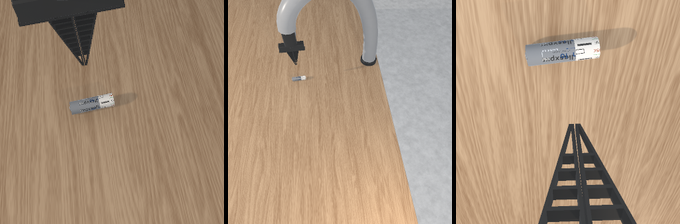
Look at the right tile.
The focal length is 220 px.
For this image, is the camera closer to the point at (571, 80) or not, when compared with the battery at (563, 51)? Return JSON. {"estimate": false}
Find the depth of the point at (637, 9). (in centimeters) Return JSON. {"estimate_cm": 20.1}
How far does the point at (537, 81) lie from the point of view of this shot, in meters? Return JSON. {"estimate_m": 0.236}
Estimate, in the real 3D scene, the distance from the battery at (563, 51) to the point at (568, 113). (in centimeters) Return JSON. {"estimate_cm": 9.3}
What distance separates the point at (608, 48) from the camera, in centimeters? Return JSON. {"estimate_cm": 22.2}
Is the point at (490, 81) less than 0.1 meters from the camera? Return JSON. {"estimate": false}
